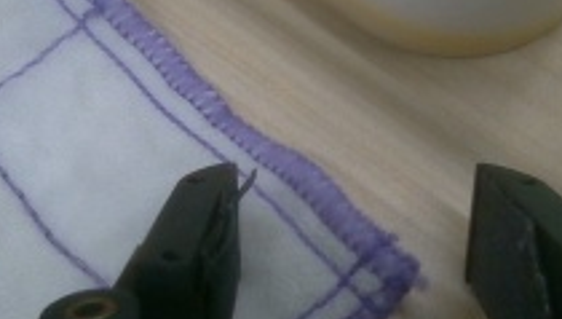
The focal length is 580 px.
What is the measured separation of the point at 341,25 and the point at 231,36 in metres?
0.025

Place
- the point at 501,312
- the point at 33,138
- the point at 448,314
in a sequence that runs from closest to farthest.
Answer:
the point at 501,312 → the point at 448,314 → the point at 33,138

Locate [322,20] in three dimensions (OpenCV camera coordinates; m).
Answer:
(0.010, -0.032, 0.132)

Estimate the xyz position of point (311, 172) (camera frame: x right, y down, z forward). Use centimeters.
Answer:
(0.6, 0.3, 11.9)

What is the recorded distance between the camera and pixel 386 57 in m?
0.128

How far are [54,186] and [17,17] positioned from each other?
45mm

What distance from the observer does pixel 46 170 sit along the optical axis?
12.4 centimetres

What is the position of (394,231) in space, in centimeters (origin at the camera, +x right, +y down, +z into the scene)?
(2.2, 1.4, 11.3)

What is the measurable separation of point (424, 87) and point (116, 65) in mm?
68

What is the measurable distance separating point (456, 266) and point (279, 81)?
53 mm

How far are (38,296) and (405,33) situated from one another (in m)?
0.090

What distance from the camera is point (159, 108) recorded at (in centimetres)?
12.7

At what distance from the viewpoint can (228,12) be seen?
13.5 cm

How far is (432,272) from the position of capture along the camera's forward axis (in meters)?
0.109

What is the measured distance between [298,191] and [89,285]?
0.146 ft

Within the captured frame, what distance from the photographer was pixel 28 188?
0.403ft

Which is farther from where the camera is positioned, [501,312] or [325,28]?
[325,28]

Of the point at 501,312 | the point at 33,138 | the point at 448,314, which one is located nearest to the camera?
the point at 501,312

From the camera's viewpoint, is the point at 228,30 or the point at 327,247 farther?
the point at 228,30

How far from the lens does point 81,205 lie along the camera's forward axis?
121 millimetres

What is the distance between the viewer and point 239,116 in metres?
0.125

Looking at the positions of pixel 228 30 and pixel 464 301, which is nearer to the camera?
pixel 464 301

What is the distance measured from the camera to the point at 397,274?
0.110 meters
